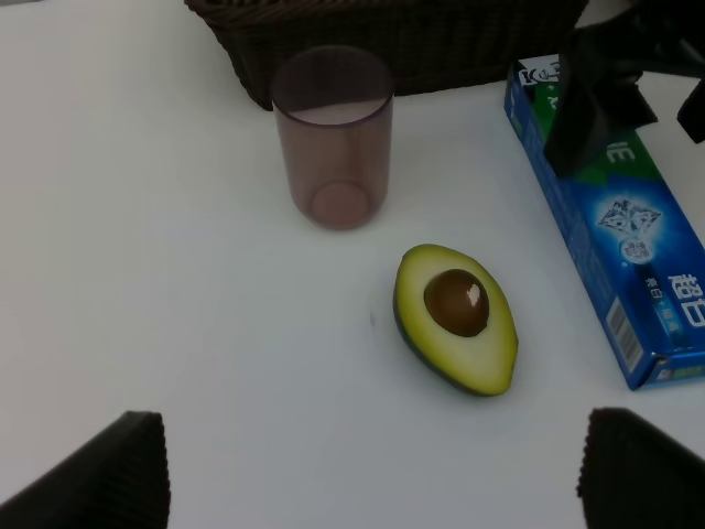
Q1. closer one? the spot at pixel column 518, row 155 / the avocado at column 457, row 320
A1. Pretty sure it's the avocado at column 457, row 320.

